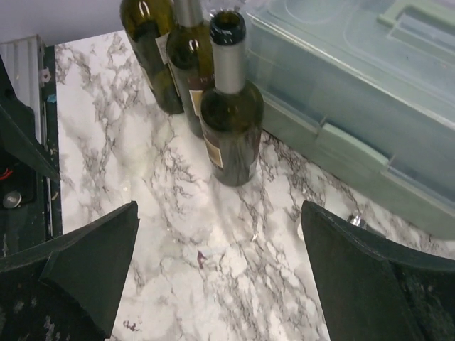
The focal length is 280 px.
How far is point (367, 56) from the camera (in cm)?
29.4
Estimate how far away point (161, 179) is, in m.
0.477
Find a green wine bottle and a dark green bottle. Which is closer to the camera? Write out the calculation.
Green wine bottle: at (231, 106), depth ≈ 27.8 cm
Dark green bottle: at (188, 42), depth ≈ 31.5 cm
Compare the depths: 27.8 < 31.5
Closer: green wine bottle
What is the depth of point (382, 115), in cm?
30.3
